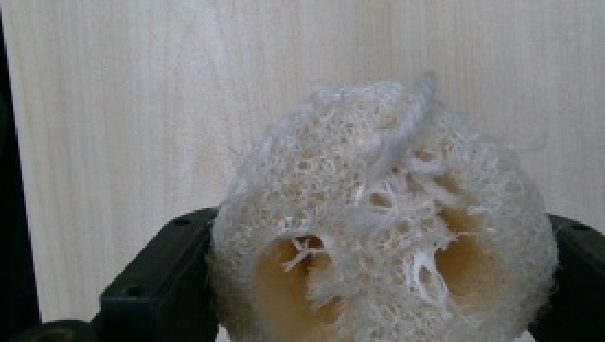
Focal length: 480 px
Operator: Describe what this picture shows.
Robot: A pale, fibrous loofah sits between two dark gripper fingers above a light wood-grain surface.
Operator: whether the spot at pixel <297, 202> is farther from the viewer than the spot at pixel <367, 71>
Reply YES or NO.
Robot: NO
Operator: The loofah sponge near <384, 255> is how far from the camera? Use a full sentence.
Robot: The range from the camera to the loofah sponge near <384, 255> is 68 mm.
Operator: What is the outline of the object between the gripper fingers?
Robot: Roughly round
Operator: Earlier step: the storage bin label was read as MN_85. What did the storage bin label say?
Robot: The storage bin label said MN_85.
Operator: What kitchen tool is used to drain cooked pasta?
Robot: A colander
